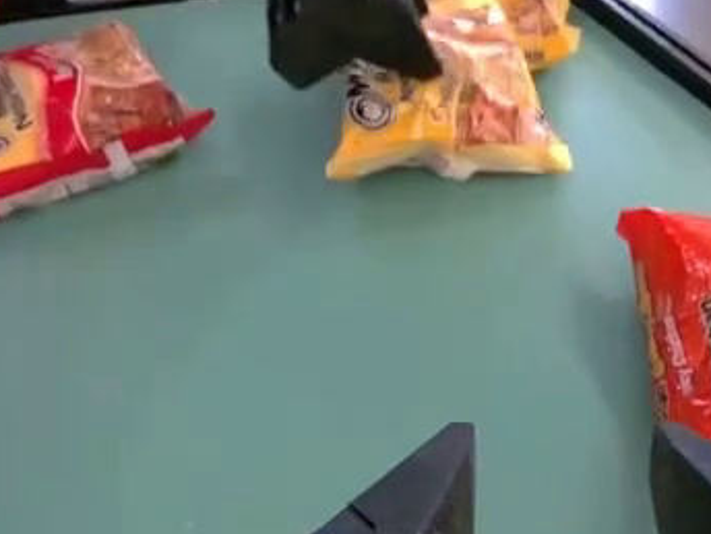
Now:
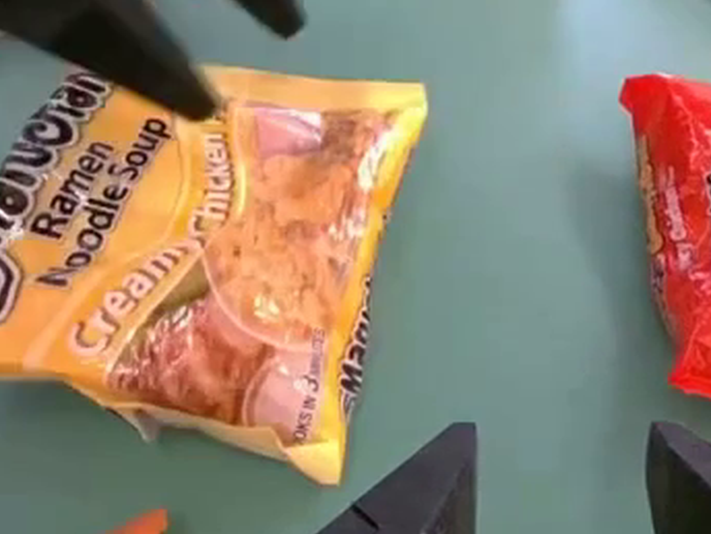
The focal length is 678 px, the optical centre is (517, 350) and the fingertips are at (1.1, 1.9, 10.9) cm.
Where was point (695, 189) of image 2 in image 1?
[692, 317]
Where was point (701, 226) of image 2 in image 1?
[700, 352]
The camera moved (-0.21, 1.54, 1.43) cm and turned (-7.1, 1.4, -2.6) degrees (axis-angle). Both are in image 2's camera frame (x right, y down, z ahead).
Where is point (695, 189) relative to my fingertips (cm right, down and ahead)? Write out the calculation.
In image 1: (692, 317)
Lens distortion: small
With the camera's turn undone = (692, 317) rotated by (7.1, -1.4, 2.6) degrees = (680, 240)
Parallax in y = 240 - 189 = 51 px
Pixels from centre = 240 - 350 = -110 px
Depth = (focal length × move down - pixels from centre × move ahead) / parallax = (678 × 1.54 - (-110) × 1.43) / 51 = (1044.12 - (-157.3)) / 51 = 1201.42 / 51 = 23.6 cm
Right of the camera = (x - centre x) × depth / focal length = (695 - 517) × 23.6 / 678 = 6.2 cm
Down from the camera = (y - centre y) × depth / focal length = (189 - 350) × 23.6 / 678 = -5.6 cm
Offset = (right, down, depth) - fingertips = (6.2, -5.6, 23.6) - (1.1, 1.9, 10.9) = (5.1, -7.5, 12.7) cm
If I closed now, would that point be between the fingertips? no
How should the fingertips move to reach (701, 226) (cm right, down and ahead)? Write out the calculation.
In image 1: (700, 352)
Lens distortion: small
With the camera's turn undone = (700, 352) rotated by (7.1, -1.4, 2.6) degrees = (685, 276)
Parallax in y = 276 - 226 = 50 px
Pixels from centre = 276 - 350 = -74 px
Depth = (focal length × move down - pixels from centre × move ahead) / parallax = (678 × 1.54 - (-74) × 1.43) / 50 = (1044.12 - (-105.82)) / 50 = 1149.94 / 50 = 23.0 cm
Right of the camera = (x - centre x) × depth / focal length = (701 - 517) × 23.0 / 678 = 6.2 cm
Down from the camera = (y - centre y) × depth / focal length = (226 - 350) × 23.0 / 678 = -4.2 cm
Offset = (right, down, depth) - fingertips = (6.2, -4.2, 23.0) - (1.1, 1.9, 10.9) = (5.1, -6.1, 12.1) cm
If I closed now, would that point be between the fingertips? no
